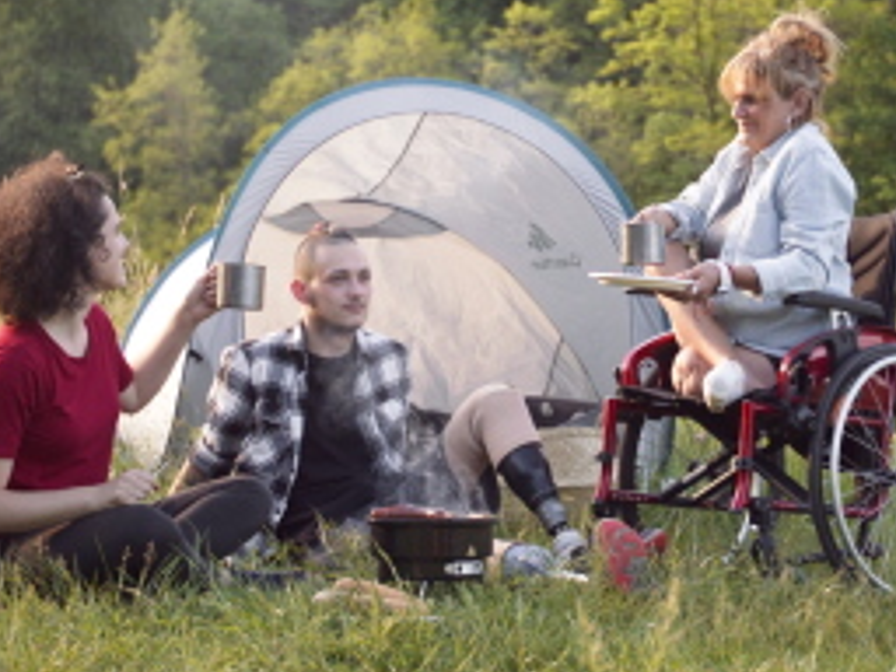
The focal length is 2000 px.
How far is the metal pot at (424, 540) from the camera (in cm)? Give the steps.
Opposite edges: (370, 542), (493, 552)
Real span ≈ 24.4 cm
Apparent span = √((493 − 370)² + (552 − 542)²) = 123 px
Depth = focal length × real span / apparent span = 2000 × 24.4 / 123 = 396.7 cm
